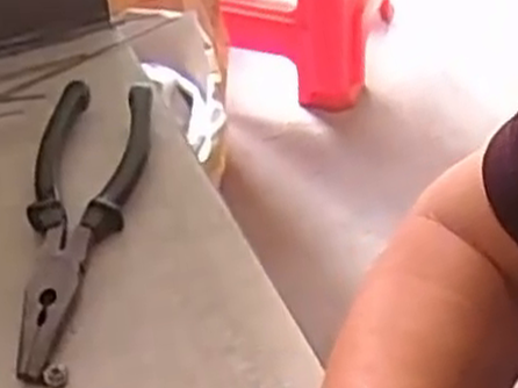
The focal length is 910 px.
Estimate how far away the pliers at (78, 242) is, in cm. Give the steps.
Edge pixels: (133, 84), (27, 383)
Actual size across the line of sight ~ 15.6 cm
Apparent size = sqrt((133 - 27)**2 + (383 - 84)**2) = 317 px
Depth = focal length * actual size / apparent size = 910 * 15.6 / 317 = 44.8 cm
